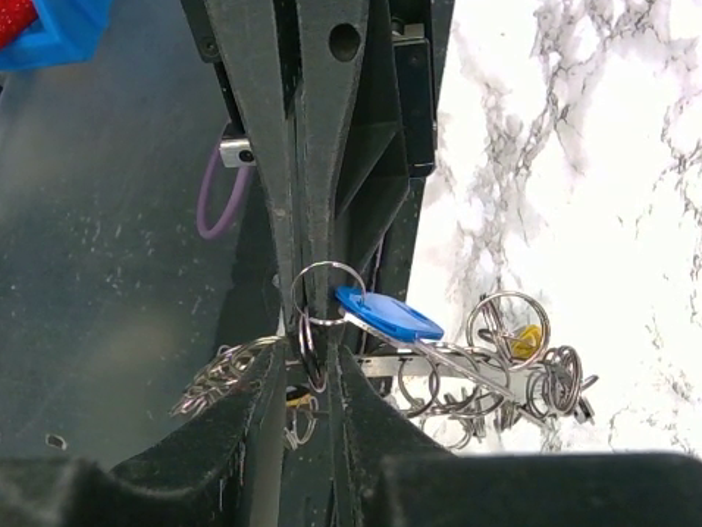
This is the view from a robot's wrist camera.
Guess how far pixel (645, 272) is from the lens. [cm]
39.6 centimetres.

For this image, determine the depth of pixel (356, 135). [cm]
18.0 centimetres.

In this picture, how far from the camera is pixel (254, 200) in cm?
51.3 centimetres.

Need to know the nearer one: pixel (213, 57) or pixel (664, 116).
Pixel (213, 57).

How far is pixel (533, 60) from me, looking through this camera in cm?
48.2 centimetres.

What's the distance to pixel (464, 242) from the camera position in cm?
44.3 centimetres.

